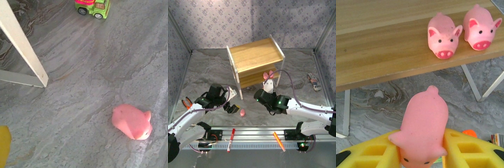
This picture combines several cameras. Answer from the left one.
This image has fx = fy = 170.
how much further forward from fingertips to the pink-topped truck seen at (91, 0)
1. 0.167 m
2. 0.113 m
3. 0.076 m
1
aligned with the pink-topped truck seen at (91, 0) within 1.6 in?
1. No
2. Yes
1
